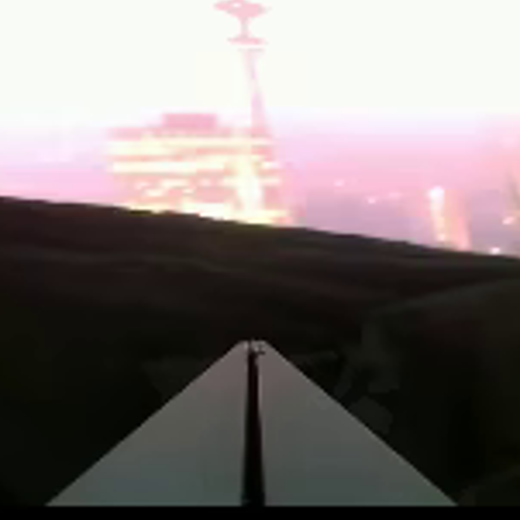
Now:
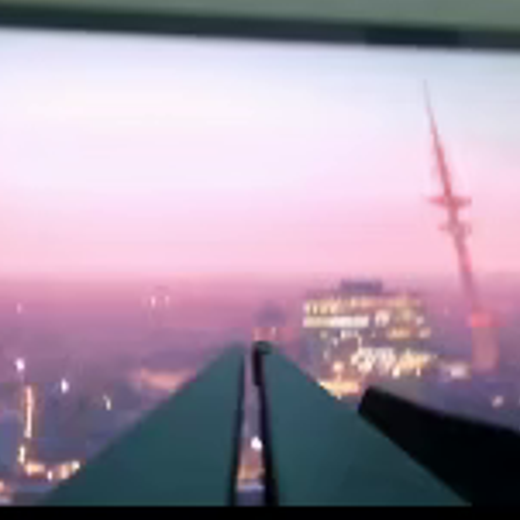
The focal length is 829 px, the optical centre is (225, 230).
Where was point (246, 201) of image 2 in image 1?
[39, 3]
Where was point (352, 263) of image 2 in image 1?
[180, 90]
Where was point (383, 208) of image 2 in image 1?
[221, 17]
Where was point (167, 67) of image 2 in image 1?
out of view
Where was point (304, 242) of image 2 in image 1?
[117, 62]
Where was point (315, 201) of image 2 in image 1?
[132, 5]
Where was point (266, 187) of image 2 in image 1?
out of view
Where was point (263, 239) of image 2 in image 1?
[62, 56]
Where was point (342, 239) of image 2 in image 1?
[167, 58]
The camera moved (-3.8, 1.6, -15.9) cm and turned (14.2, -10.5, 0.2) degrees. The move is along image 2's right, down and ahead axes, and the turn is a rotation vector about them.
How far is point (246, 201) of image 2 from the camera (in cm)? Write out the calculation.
Match in image 1: (39, 3)
Lens distortion: small
With the camera's turn undone = (39, 3) rotated by (-14.2, 10.5, -0.2) degrees = (198, 217)
Shift in x = 198 - 246 = -48 px
Pixels from centre = 198 - 225 = -27 px
Depth = (focal length * move right - pixels from centre * move ahead) / shift = (829 * (-3.8) - (-27) * (-15.9)) / (-48) = (-3150.2 - 429.3) / (-48) = -3579.5 / (-48) = 74.6 cm
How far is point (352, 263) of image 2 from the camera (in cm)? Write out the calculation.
Match in image 1: (180, 90)
Lens distortion: small
With the camera's turn undone = (180, 90) rotated by (-14.2, 10.5, -0.2) degrees = (333, 297)
Shift in y = 297 - 263 = 34 px
Pixels from centre = 297 - 230 = 67 px
Depth = (focal length * move down - pixels from centre * move ahead) / shift = (829 * 1.6 - 67 * (-15.9)) / 34 = (1326.4 - (-1065.3)) / 34 = 2391.7 / 34 = 70.3 cm
